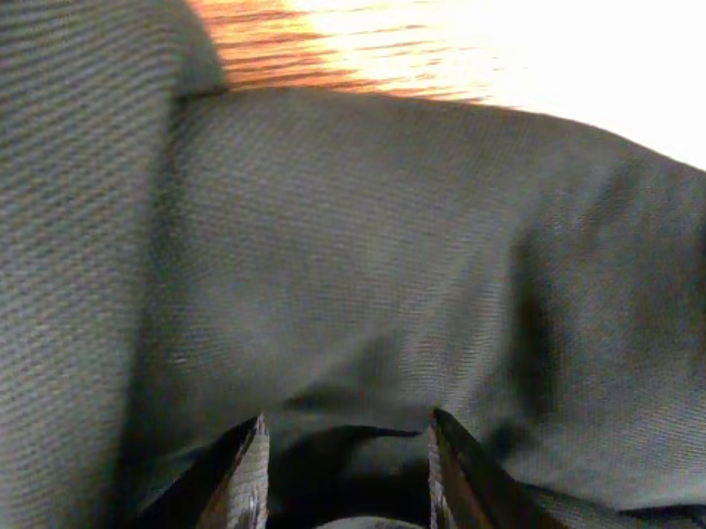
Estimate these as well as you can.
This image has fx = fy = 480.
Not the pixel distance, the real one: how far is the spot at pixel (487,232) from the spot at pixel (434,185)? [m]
0.015

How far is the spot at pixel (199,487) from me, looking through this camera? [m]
0.064

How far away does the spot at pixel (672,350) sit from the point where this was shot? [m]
0.105

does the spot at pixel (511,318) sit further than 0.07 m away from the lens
yep

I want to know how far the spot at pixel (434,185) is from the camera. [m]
0.086

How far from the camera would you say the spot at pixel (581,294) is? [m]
0.101

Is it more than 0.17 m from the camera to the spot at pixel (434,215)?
nope

